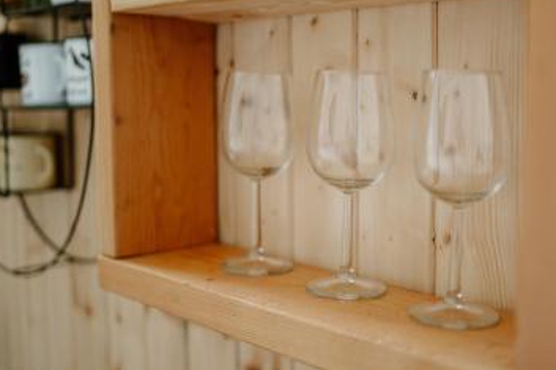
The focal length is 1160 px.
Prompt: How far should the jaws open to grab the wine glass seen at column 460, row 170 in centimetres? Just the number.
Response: 6.8

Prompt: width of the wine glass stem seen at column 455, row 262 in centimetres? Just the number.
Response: 1.1

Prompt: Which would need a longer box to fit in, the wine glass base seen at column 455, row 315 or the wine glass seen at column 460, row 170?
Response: wine glass

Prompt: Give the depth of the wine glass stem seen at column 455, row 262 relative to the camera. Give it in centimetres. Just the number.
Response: 97.6

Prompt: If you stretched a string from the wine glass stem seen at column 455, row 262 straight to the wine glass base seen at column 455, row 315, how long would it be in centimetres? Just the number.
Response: 5.3

